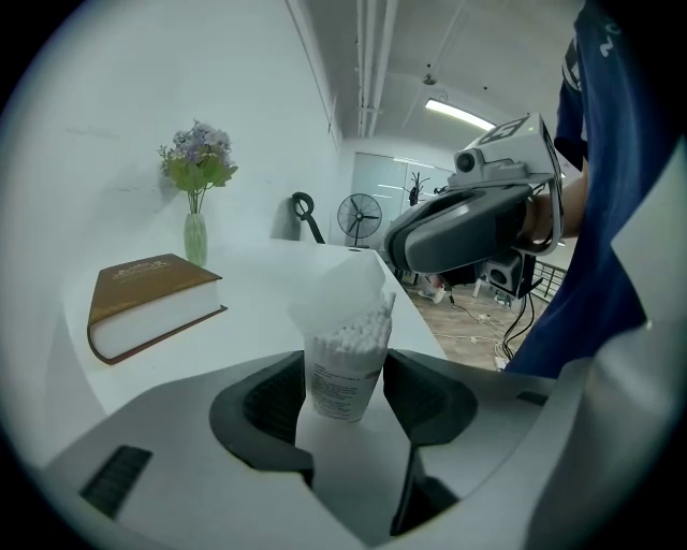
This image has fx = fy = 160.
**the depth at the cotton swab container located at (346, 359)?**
The camera is 6.6 centimetres from the cotton swab container located at (346, 359).

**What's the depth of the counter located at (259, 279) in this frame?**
Estimated at 30.5 centimetres.

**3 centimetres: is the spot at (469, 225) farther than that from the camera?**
yes

